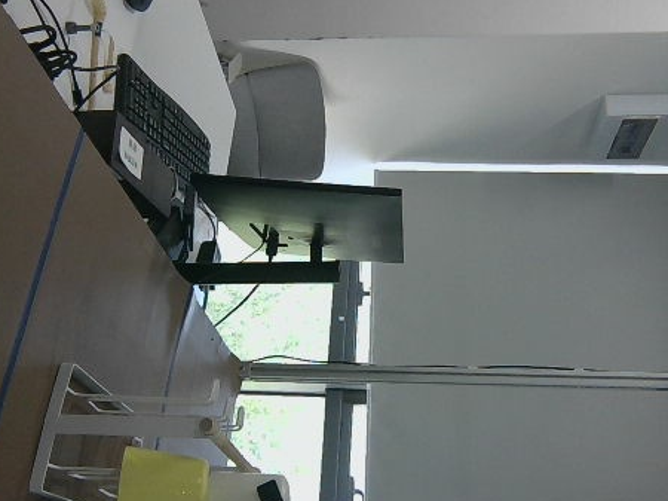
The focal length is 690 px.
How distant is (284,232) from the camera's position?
124.3 cm

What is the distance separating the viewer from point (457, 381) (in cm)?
138.8

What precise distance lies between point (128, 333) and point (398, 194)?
420 millimetres

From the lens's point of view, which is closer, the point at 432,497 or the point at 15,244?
the point at 15,244

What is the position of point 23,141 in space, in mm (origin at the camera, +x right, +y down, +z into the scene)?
(-292, -102, 652)

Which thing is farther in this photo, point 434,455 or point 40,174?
point 434,455

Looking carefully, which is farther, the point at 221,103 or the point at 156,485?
the point at 221,103

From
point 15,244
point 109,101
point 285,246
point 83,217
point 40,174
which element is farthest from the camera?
point 285,246

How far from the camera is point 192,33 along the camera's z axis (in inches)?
57.01

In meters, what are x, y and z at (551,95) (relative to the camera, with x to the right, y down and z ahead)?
(0.799, -0.567, 2.554)

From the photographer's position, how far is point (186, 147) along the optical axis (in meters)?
1.353

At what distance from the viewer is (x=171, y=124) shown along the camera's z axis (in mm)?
1285

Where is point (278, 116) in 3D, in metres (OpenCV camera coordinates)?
(-0.202, -0.485, 2.526)

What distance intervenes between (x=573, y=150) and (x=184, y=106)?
1.958 metres

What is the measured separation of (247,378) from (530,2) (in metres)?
1.632

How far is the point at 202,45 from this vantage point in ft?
4.975

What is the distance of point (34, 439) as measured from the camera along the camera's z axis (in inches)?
26.41

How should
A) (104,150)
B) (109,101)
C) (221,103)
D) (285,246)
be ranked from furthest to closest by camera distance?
(221,103) → (285,246) → (109,101) → (104,150)

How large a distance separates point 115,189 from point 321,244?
489 mm

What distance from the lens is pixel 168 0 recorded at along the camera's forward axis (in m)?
1.311

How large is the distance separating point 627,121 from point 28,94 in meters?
2.331

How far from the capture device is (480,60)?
2405 mm

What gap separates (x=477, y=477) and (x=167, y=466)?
201.7cm
